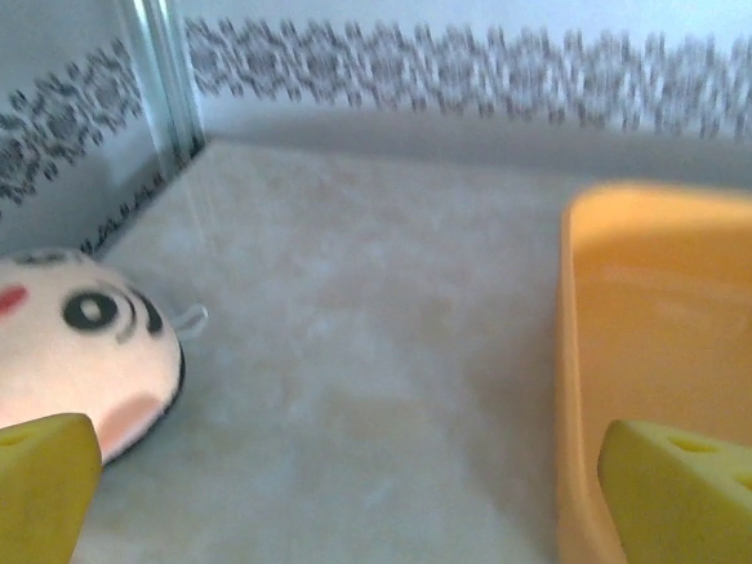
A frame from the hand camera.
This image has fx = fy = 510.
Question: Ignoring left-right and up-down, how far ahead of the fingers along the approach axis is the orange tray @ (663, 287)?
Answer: Approximately 0.207 meters

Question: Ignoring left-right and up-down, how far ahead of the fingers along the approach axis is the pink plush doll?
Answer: Approximately 0.095 meters

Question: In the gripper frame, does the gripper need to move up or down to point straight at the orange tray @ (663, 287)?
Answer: Down

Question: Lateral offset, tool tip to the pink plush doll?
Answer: Left by 0.118 meters

